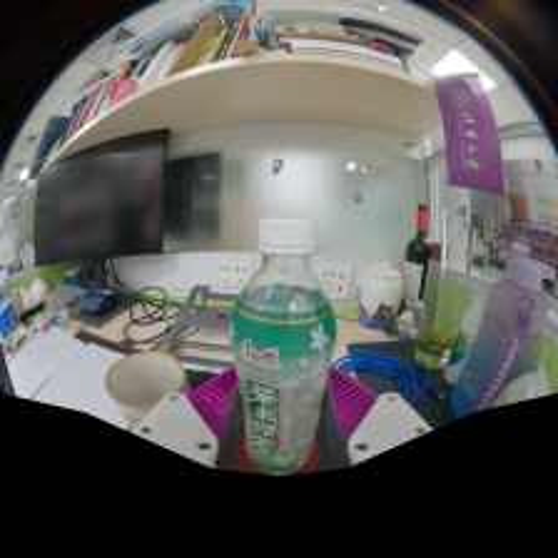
Q1. If I drew a straight line from the surface at (x=444, y=347) to the surface at (x=195, y=317), how long would it be? In metres, please.
A1. It comes to 0.46m.

Q2. Which is closer to where the photo was taken from, the surface at (x=444, y=347) or the surface at (x=437, y=195)?
A2. It looks like the surface at (x=444, y=347) is nearer.

Q3. Which one's further back, the surface at (x=394, y=190) or the surface at (x=195, y=317)?
A3. The surface at (x=394, y=190) is the more distant one.

Q4. camera to the surface at (x=307, y=250) distance pls
In metres, please.
A4. Depth: 0.10m.

Q5. Camera-to-surface at (x=235, y=150) range? In metres, please.
A5. It's roughly 0.47m from the lens.

Q6. camera to the surface at (x=442, y=203) distance pls
In metres, please.
A6. Around 0.39m.

